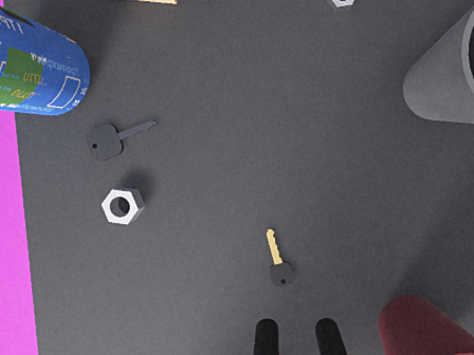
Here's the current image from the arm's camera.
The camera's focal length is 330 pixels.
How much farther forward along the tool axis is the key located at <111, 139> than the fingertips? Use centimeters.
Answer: 12.5 centimeters
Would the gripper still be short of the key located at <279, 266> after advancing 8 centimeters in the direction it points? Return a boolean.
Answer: True
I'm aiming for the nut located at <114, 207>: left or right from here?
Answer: Left
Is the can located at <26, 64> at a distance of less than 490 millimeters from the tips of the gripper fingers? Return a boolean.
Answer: True
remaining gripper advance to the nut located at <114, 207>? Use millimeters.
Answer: 121 millimeters
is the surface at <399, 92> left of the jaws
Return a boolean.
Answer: False
